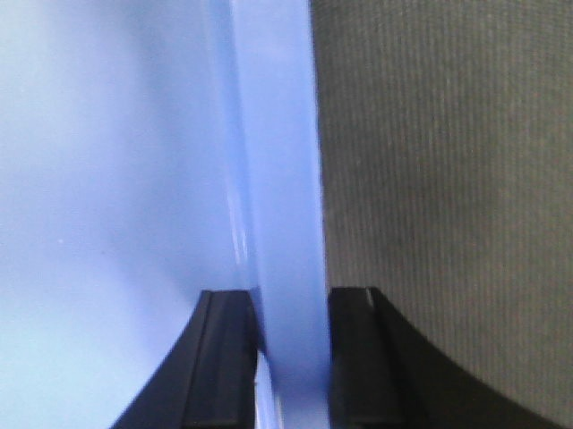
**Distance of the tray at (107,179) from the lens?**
around 126 mm

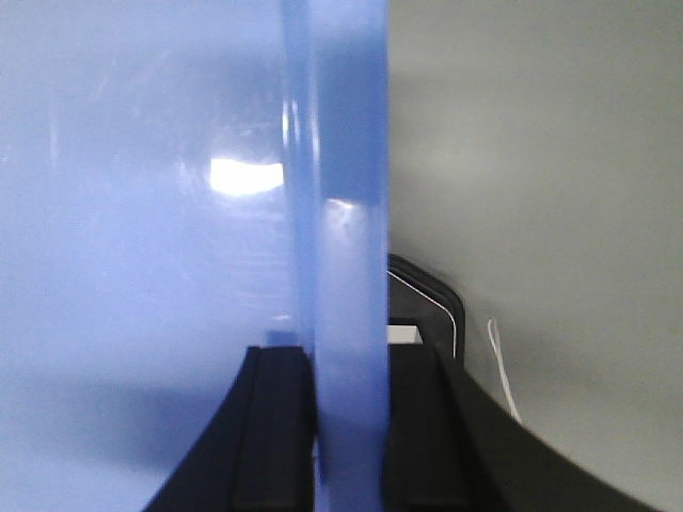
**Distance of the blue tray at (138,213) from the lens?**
around 139 mm

